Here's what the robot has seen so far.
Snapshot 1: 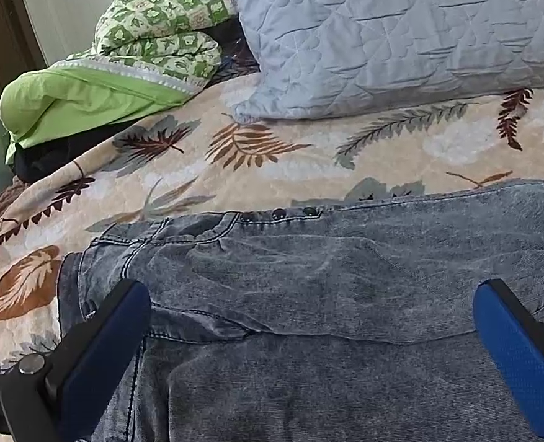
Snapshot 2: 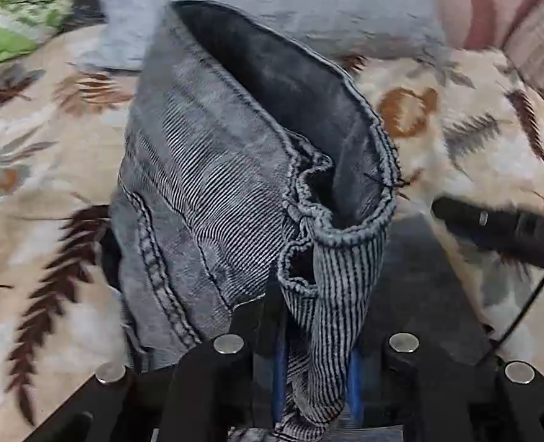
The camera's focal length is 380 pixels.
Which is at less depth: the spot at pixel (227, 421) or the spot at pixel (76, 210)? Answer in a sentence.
Pretty sure it's the spot at pixel (227, 421).

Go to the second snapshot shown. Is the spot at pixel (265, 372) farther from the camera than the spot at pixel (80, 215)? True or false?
False

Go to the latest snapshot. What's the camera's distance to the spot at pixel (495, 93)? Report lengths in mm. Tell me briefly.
About 622 millimetres from the camera.

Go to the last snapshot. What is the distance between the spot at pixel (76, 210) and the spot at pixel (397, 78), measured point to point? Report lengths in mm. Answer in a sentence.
The distance is about 541 millimetres.

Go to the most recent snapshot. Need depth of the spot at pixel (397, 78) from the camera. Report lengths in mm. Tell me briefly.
Around 604 millimetres.

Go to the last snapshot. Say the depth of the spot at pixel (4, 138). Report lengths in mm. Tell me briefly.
About 409 millimetres.

